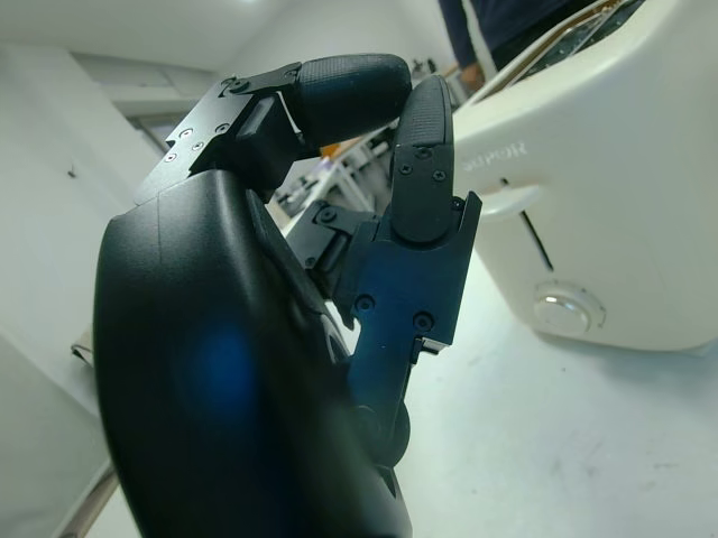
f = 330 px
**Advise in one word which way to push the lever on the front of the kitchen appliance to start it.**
Down

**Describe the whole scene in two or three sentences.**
A black robotic gripper reaches over a white surface in a bright indoor room, with its fingertips close together. To the right stands a cream-coloured toaster with a lever and a round dial on its front. Part of a person in dark clothing is visible behind it, and the background is blurry.

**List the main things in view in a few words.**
Black robotic gripper, cream toaster, white tabletop, part of a person

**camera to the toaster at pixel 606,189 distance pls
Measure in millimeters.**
150

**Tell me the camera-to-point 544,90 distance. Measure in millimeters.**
152

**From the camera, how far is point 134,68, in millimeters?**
2369

